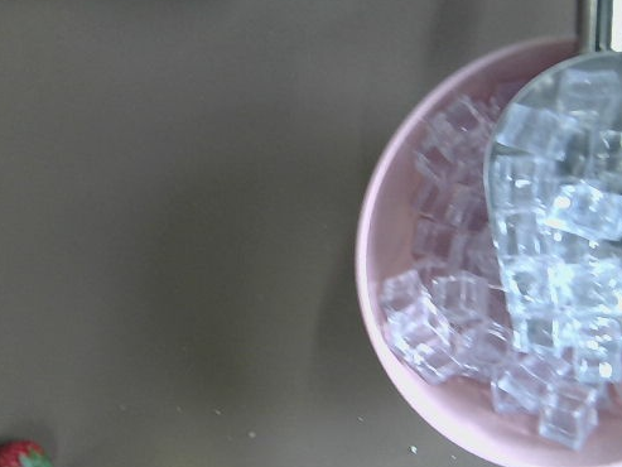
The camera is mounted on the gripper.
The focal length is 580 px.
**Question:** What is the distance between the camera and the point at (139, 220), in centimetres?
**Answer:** 35.0 cm.

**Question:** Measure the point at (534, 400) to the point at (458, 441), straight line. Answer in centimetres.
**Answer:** 4.8 cm.

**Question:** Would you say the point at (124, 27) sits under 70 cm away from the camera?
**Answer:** Yes.

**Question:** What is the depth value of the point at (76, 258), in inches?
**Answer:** 13.8 in.

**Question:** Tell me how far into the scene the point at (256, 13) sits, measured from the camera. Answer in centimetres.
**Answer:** 35.0 cm.

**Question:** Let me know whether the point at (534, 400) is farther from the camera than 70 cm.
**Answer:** No.

